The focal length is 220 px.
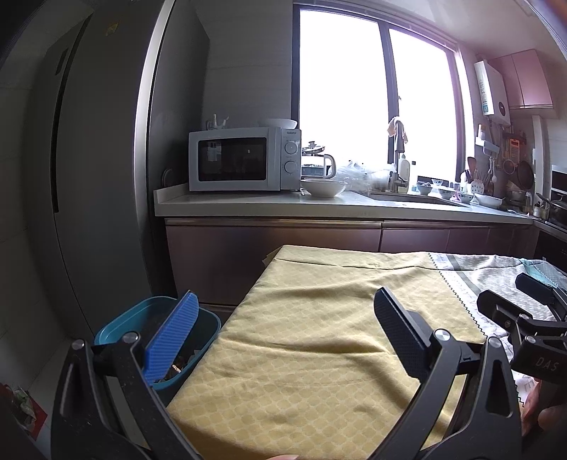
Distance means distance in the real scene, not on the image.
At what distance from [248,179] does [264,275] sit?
1.703 feet

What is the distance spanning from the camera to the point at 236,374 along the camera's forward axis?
0.580 ft

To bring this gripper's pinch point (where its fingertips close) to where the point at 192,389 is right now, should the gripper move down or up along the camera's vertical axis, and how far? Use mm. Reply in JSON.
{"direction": "down", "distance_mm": 115}

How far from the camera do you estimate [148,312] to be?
0.350 meters

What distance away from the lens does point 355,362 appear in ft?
0.638

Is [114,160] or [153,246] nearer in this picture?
[114,160]

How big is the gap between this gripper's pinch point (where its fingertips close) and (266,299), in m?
0.196

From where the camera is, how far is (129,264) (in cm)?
57.8

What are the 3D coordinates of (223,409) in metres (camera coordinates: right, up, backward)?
(-0.054, -0.156, -0.135)

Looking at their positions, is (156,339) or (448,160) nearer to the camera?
(156,339)

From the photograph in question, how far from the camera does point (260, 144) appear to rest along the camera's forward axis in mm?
769

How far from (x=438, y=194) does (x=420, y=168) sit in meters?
0.312

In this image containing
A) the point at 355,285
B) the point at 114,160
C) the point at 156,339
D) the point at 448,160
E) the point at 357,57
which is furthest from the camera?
the point at 448,160

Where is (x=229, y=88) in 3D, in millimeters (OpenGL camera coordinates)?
(-318, 789, -1014)

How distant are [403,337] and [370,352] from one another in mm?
168

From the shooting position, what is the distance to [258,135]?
75.8cm

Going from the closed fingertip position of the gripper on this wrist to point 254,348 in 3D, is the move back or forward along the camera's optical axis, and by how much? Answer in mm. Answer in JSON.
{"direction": "forward", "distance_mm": 84}

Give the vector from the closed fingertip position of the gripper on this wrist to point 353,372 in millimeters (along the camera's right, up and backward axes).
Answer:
(69, -112, -52)

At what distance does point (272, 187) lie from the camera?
2.673ft

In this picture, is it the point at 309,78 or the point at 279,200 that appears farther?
the point at 309,78

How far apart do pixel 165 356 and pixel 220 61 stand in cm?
140.0

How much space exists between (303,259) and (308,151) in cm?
79.2

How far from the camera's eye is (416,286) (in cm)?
33.7

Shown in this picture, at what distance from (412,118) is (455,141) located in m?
0.498

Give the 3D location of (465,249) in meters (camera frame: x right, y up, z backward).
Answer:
(0.803, -0.091, -0.727)

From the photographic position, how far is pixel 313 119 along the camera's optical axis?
1224 millimetres

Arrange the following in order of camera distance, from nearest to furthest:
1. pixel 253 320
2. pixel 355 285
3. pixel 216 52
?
pixel 253 320
pixel 355 285
pixel 216 52
